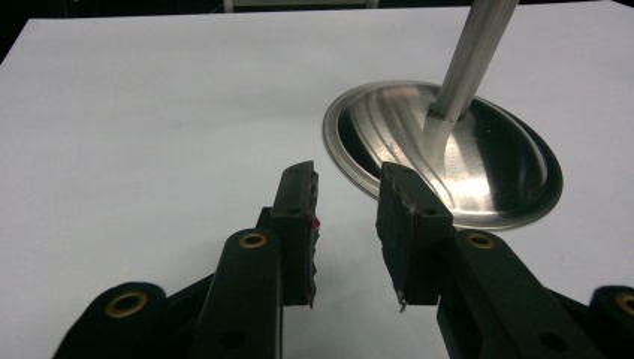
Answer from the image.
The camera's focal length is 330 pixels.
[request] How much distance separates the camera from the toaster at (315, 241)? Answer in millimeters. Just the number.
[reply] not found
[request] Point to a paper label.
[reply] not in frame
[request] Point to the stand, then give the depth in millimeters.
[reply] (449, 160), 182 mm
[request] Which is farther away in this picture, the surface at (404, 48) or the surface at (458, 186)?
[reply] surface at (404, 48)
